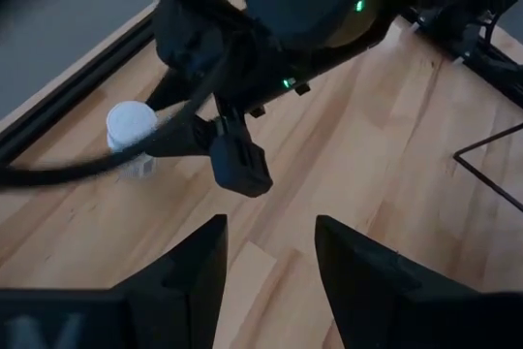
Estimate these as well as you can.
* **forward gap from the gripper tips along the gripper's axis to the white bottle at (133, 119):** 18 cm
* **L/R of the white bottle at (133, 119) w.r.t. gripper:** left
